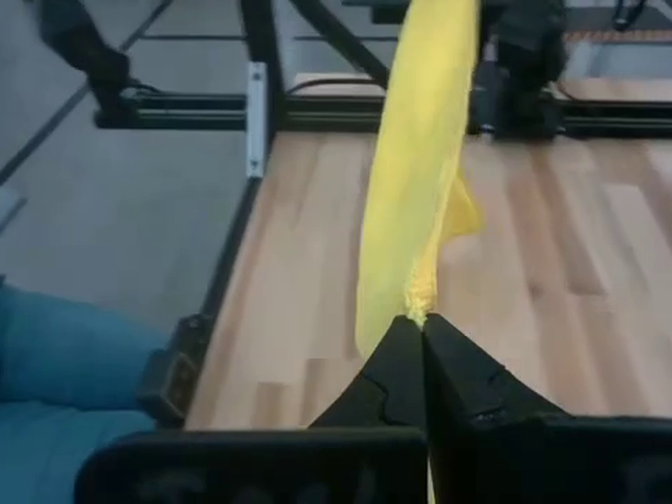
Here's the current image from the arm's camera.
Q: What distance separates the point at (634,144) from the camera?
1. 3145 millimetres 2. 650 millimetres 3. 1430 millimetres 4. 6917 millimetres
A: 2
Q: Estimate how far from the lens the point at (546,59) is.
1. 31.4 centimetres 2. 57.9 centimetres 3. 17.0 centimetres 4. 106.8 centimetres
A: 2
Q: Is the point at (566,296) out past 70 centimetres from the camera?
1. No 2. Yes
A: 1
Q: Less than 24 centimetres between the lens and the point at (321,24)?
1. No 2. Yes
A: 1
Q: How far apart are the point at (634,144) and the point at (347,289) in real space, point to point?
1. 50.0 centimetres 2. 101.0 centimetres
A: 1
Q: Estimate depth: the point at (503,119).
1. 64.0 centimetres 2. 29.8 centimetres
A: 1
